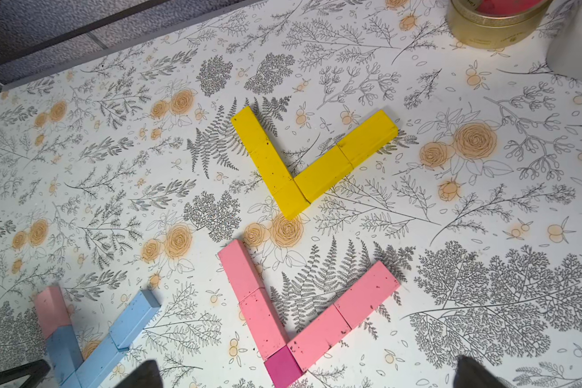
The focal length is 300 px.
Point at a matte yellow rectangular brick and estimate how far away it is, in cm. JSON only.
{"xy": [375, 133], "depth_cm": 32.5}
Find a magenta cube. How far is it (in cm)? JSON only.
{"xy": [284, 370], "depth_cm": 29.0}
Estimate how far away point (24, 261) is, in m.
0.46
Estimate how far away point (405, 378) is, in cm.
27.2
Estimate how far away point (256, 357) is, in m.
0.32
